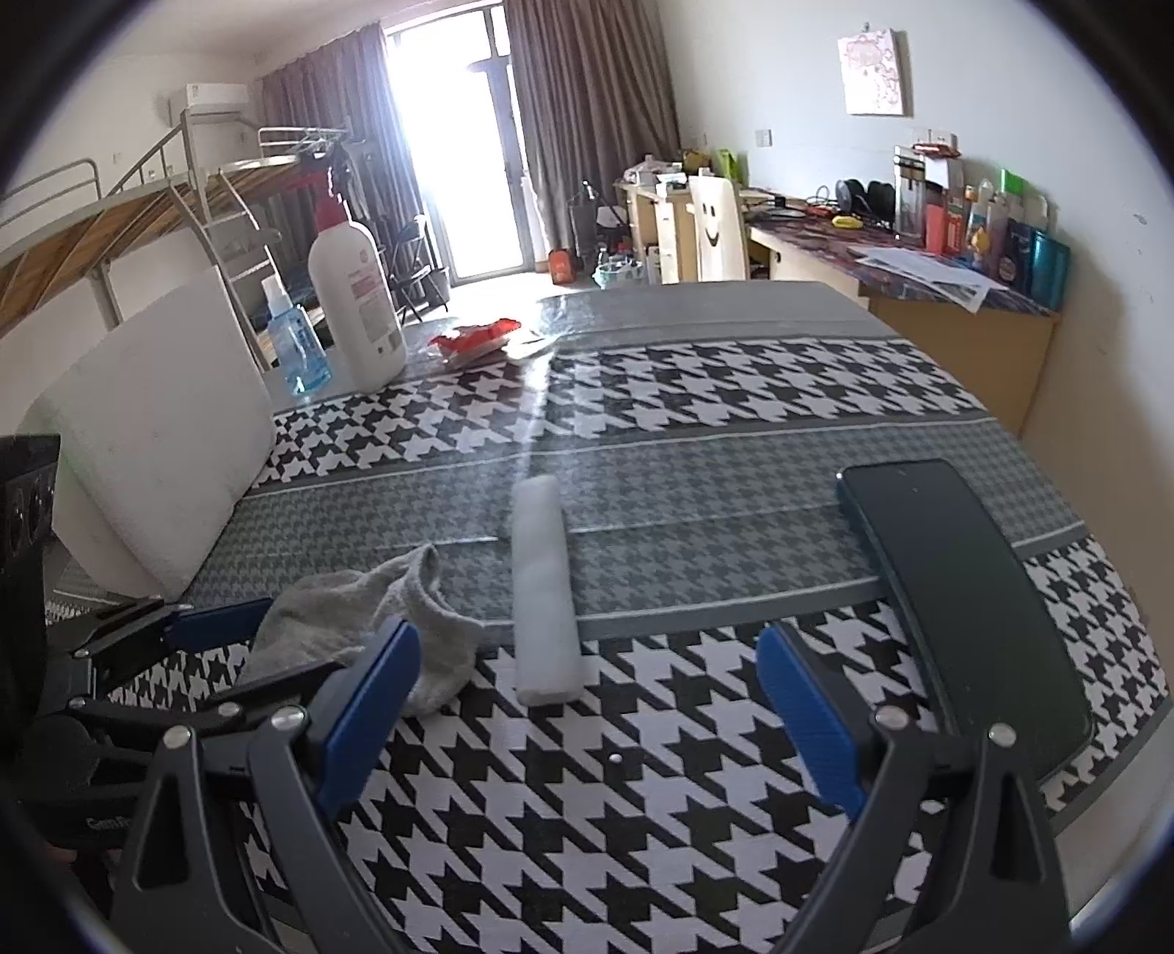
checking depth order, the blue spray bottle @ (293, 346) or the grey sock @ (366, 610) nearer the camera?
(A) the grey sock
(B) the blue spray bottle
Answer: A
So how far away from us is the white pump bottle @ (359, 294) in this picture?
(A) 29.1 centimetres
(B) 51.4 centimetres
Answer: A
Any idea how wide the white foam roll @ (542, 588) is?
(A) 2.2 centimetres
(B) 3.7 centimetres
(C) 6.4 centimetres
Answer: A
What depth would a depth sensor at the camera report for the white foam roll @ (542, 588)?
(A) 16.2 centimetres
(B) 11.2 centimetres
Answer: A
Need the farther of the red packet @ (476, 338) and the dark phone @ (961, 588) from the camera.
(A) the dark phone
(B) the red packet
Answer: B
